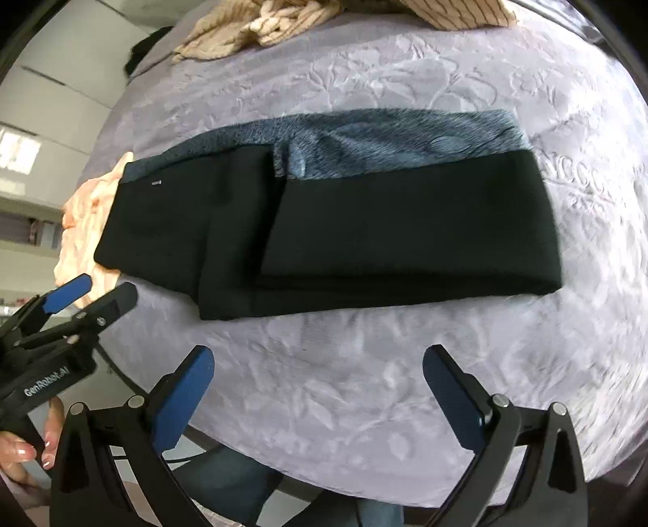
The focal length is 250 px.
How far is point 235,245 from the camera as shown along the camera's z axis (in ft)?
0.722

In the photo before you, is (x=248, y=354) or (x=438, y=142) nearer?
(x=438, y=142)

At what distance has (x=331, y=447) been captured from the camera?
18.5 cm

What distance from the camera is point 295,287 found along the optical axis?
0.189 metres

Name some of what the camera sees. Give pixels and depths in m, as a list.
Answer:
- folded pants (344, 226): 0.172 m

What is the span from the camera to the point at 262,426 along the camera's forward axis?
0.210 meters

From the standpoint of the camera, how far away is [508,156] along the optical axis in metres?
0.133

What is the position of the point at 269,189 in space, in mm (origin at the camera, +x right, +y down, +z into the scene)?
(-47, -82, 224)

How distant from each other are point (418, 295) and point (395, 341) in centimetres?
3.7

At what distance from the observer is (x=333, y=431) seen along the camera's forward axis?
0.616ft

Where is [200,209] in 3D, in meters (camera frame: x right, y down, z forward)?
(-0.132, -0.074, 0.249)

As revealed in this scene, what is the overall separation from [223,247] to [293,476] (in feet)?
0.768

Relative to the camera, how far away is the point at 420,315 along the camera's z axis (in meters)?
0.166

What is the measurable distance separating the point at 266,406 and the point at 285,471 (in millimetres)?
72

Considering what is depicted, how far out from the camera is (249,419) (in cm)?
21.6

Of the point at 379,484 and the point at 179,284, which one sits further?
the point at 179,284

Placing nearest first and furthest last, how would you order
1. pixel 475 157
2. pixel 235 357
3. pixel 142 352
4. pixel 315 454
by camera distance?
pixel 475 157 < pixel 315 454 < pixel 235 357 < pixel 142 352

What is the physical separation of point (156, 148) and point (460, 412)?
1.673 ft
